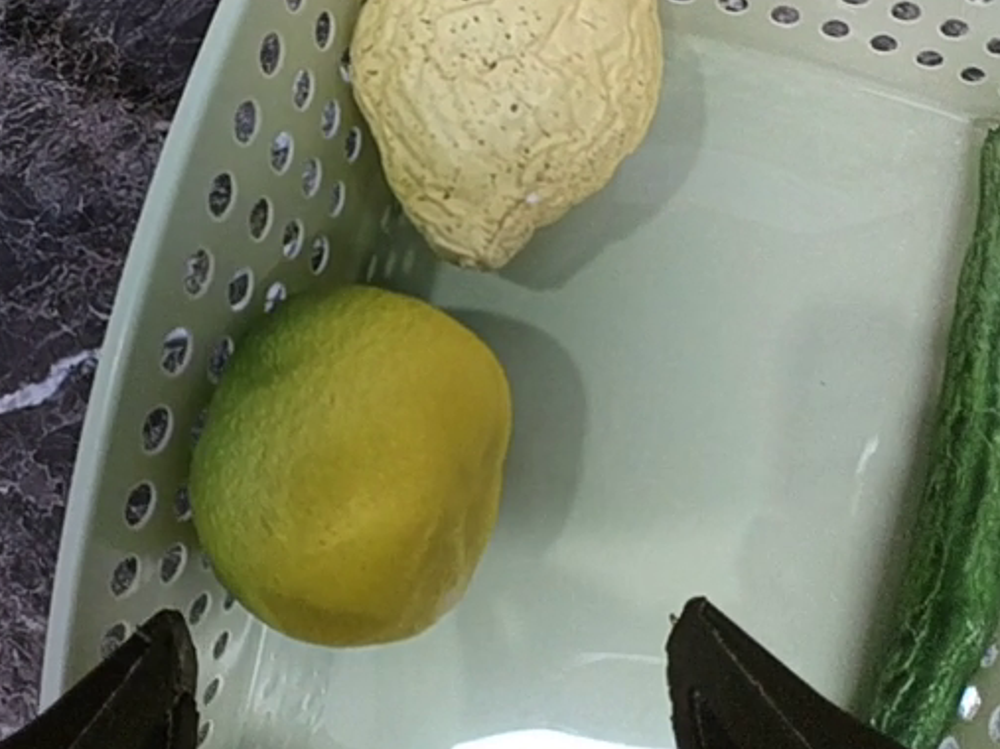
Question: With a tolerance of 1 cm, is the gripper pointed at the lemon at (350, 454)?
Answer: no

Question: From the camera, how far is the lemon at (350, 454) (cm)?
Answer: roughly 11 cm

